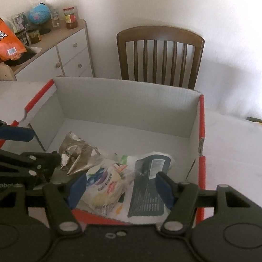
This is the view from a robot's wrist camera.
Camera distance of the chair near 161,33 (cm)?
=> ~80.9 centimetres
Say the depth of the spot at 16,89. Use cm.
=> ~50.5 centimetres
If I drew a straight line from the chair near 161,33 to the spot at 21,16, how long would it be (cm)?
=> ~83.1 centimetres
How much distance lies between the spot at 239,37 and the spot at 245,76, point to point (cm)?
=> ~24.3 centimetres
How far is the spot at 245,76 from me, looking through this camera (cm)?
=> ~86.6 centimetres
How much distance lies between the spot at 148,65 and the spot at 217,82, point to point (cm)?
=> ~43.8 centimetres
